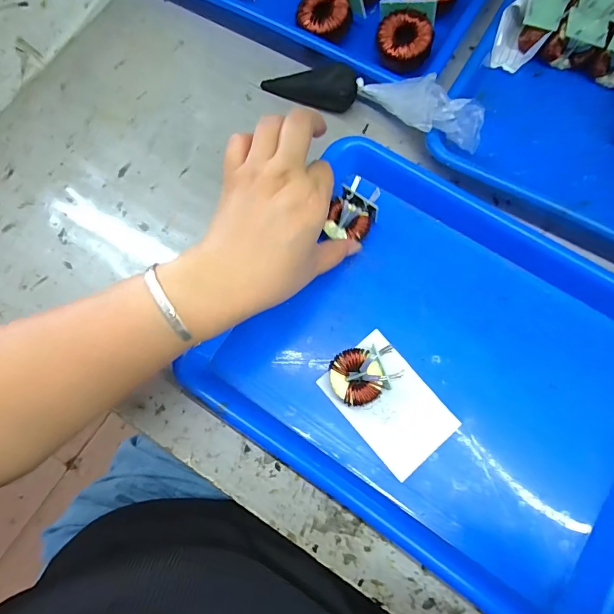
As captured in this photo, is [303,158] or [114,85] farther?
[114,85]

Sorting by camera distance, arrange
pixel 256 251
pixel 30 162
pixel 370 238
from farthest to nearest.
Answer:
pixel 30 162 → pixel 370 238 → pixel 256 251

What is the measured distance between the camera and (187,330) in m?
0.237

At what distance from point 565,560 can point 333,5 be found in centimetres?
48.7

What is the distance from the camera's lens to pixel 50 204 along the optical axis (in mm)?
369

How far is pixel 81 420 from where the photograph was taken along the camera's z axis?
24.7cm

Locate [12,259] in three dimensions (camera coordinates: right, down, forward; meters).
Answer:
(-0.254, -0.041, 0.355)

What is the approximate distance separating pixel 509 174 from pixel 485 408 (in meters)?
0.206

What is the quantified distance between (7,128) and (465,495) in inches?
20.24

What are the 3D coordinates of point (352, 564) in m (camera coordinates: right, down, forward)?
(0.031, 0.179, 0.286)

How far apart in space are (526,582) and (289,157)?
319 millimetres

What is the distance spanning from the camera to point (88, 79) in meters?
0.407

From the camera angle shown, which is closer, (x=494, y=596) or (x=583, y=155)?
(x=494, y=596)

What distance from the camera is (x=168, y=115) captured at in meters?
0.390

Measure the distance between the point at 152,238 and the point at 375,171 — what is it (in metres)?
0.201

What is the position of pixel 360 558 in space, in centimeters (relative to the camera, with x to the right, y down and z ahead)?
(3.7, 17.6, 28.7)

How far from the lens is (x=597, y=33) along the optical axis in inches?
13.71

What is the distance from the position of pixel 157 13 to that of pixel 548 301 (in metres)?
0.470

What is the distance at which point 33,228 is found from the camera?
14.35 inches

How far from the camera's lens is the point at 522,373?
0.324m

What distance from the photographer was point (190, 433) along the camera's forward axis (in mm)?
312

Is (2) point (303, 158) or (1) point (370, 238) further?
(1) point (370, 238)

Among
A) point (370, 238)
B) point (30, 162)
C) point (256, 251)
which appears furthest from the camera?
point (30, 162)
